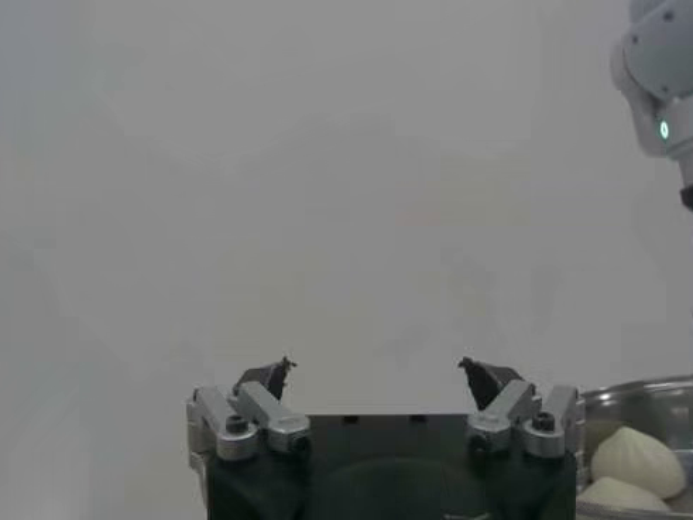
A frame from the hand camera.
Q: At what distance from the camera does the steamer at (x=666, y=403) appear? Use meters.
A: That's 0.46 m.
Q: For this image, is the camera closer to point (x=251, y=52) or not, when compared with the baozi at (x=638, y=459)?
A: No
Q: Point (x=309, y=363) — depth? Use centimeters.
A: Somewhere near 68 cm.
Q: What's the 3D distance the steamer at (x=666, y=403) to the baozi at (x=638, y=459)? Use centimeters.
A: Straight line: 9 cm.
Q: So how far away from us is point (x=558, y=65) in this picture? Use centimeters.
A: Its depth is about 64 cm.
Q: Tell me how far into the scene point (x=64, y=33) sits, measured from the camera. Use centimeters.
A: Estimated at 66 cm.
